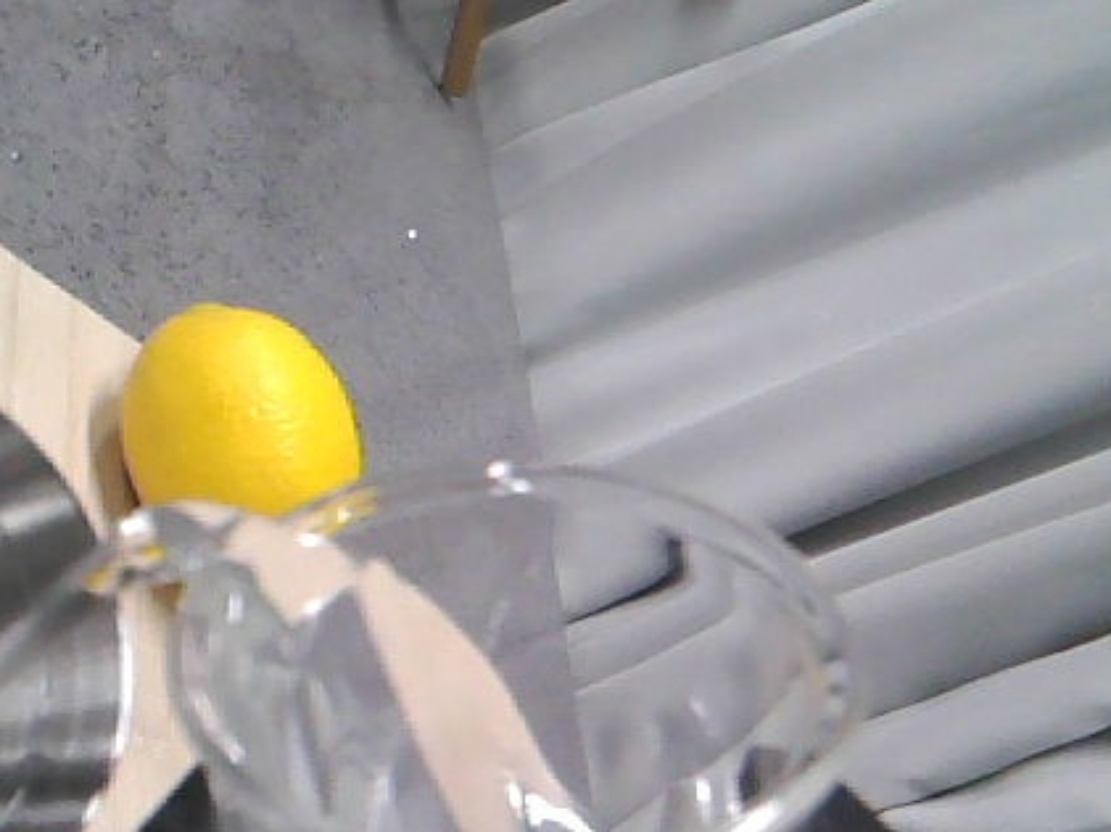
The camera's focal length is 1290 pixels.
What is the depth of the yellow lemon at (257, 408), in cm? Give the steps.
Actual span ~ 6.3 cm
Edges: (122, 408), (352, 408)
Span in pixels = 352 - 122 = 230 px
Depth = focal length * actual span / span in pixels = 1290 * 6.3 / 230 = 35.3 cm
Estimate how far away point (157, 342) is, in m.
0.359
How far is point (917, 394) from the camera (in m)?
0.681
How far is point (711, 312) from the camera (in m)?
0.804
